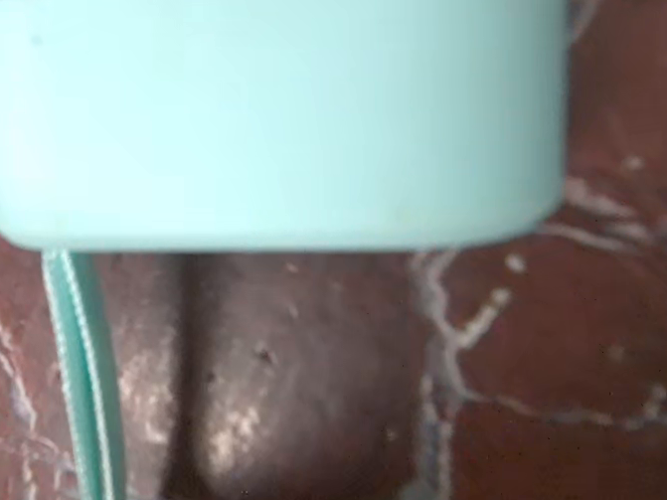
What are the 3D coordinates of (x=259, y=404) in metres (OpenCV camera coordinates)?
(-0.010, 0.018, 0.088)

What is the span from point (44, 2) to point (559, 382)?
0.06 meters

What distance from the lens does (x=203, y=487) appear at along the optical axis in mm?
91

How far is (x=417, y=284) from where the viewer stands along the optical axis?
82 mm

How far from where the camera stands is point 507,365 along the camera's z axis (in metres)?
0.08

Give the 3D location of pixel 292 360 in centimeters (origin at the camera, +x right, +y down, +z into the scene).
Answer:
(-0.6, 1.3, 8.6)

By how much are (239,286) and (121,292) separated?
0.02 metres

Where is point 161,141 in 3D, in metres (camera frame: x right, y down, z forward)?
(-0.016, -0.009, 0.060)

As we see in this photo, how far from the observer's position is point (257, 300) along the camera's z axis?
8.6cm

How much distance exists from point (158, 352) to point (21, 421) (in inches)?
1.08

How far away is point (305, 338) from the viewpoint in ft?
0.28

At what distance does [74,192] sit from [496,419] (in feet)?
0.17

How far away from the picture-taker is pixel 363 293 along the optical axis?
8.4 centimetres

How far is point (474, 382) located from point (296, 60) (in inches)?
1.63

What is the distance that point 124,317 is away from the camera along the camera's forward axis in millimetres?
90

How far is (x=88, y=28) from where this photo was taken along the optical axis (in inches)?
2.29

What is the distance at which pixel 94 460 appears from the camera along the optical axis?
0.08 m

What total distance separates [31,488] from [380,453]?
0.05 meters
